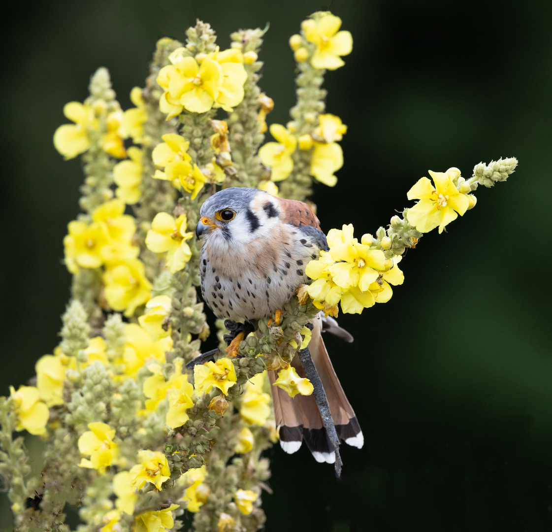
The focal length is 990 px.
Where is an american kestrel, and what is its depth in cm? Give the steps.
Location: (262, 286)
Endpoints: (233, 189), (333, 461)
Span in the image = sqrt((333 - 233)^2 + (461 - 189)^2) = 290 px
Real span: about 20.0 cm
Depth = focal length * real span / span in the image = 990 * 20.0 / 290 = 68.3 cm
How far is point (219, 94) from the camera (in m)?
0.62
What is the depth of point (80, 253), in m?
0.73
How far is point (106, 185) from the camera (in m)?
0.75
